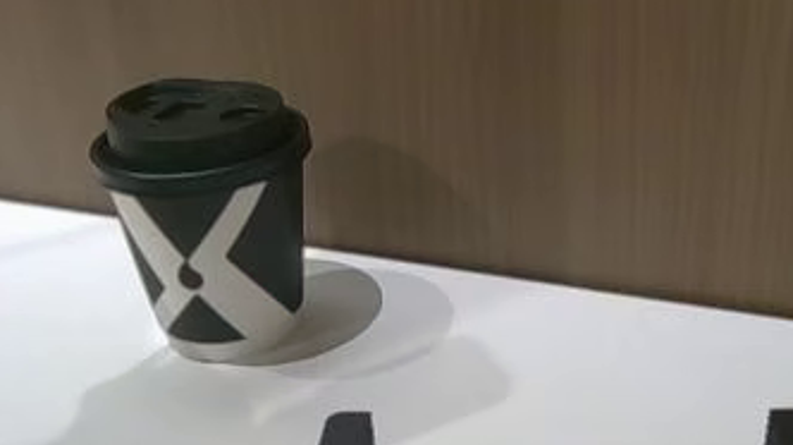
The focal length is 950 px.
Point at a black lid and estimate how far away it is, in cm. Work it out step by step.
Position in the image: (180, 135)
Edges: (103, 135), (306, 135)
Size in pixels = 306 - 103 = 203 px
Real size ~ 8.0 cm
Distance = focal length * real size / size in pixels = 950 * 8.0 / 203 = 37.4 cm
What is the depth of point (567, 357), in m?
0.416
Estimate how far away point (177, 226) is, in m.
0.373
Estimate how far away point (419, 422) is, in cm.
37.5
